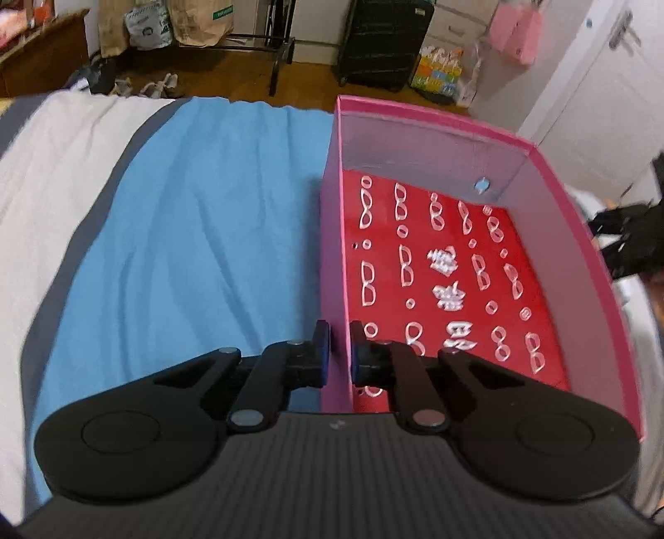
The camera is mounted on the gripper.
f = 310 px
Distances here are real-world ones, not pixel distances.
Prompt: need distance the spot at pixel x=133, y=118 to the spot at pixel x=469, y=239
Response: 441 millimeters.

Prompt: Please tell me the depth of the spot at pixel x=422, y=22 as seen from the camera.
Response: 1039 millimeters.

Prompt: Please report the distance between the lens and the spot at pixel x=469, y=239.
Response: 271 millimeters.

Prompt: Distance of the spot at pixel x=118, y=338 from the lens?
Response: 191 millimeters.

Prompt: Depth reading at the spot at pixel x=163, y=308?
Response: 214 millimeters.

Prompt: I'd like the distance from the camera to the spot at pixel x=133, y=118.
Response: 329 millimeters.

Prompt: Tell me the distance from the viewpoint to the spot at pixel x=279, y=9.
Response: 1142 millimeters.

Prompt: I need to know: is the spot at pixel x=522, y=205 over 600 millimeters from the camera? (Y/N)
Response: N.

